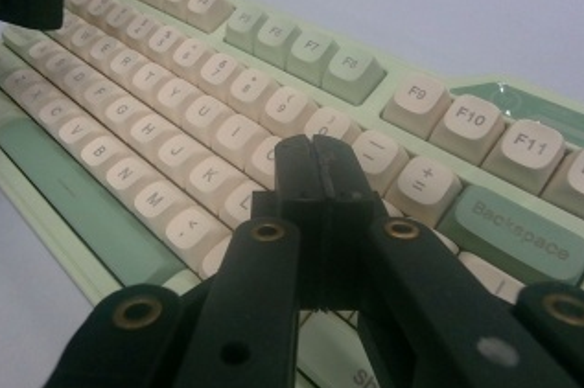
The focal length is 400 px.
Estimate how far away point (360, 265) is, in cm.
7.8
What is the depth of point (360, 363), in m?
0.102
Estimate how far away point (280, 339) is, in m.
0.049
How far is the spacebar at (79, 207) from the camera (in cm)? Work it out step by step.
Real size ≈ 1.7 cm
Edges: (66, 221), (101, 188)
Size in the image = √((101 - 66)² + (221 - 188)²) = 48 px
Distance from the camera = focal length × real size / size in the image = 400 × 1.7 / 48 = 14.2 cm
